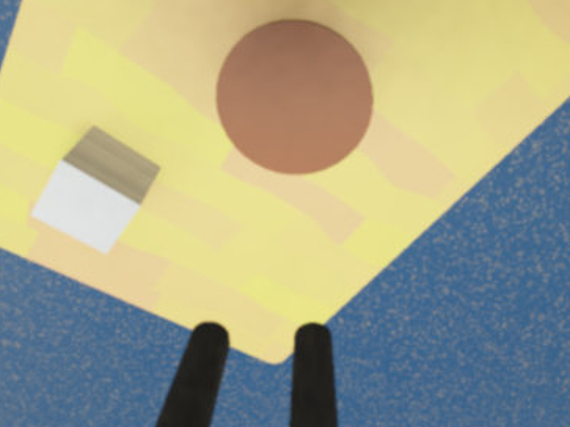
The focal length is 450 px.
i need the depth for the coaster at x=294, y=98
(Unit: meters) around 0.263 m
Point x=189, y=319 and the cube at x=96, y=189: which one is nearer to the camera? the cube at x=96, y=189
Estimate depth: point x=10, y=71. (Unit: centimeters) around 26.9 cm
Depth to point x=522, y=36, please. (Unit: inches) around 9.5 in
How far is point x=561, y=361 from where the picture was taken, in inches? around 15.5 in
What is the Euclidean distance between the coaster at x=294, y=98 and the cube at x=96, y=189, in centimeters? around 12.1 cm
